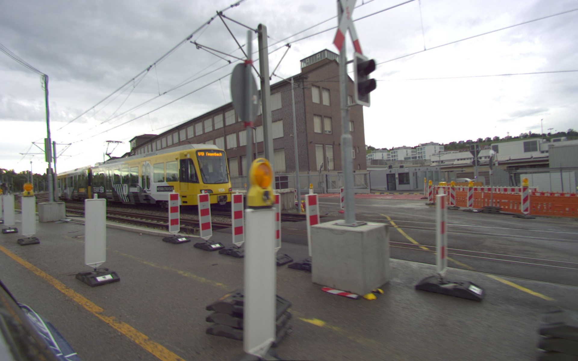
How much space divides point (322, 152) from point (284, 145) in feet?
19.6

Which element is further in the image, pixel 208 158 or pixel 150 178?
pixel 150 178

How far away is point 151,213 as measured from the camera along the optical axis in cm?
1823

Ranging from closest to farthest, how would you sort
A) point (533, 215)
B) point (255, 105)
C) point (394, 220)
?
point (255, 105) → point (394, 220) → point (533, 215)

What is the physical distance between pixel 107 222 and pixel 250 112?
12.6 meters

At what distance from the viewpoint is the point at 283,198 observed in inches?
223

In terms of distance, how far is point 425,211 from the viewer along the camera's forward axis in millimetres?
15535

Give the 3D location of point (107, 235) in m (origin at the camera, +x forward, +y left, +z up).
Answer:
(9.38, 5.52, -1.71)

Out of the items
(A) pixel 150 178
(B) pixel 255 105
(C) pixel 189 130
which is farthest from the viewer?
(C) pixel 189 130

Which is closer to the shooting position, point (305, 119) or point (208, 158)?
point (208, 158)

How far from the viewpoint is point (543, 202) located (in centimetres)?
1391

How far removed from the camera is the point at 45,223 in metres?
13.6

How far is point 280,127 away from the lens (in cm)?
4707

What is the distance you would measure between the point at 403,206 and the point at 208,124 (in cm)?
4967

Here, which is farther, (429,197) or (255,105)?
(429,197)

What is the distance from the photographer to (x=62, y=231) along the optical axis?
34.6 ft

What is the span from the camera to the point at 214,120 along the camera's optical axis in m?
60.5

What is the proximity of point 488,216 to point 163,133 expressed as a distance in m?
77.7

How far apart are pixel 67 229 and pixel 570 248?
48.0ft

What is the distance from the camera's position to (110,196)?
2436 centimetres

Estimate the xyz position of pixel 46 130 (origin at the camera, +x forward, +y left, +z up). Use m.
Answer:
(14.14, 11.20, 2.24)

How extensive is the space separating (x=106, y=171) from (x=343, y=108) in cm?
2609

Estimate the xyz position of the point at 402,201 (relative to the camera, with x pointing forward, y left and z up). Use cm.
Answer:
(2310, -904, -166)
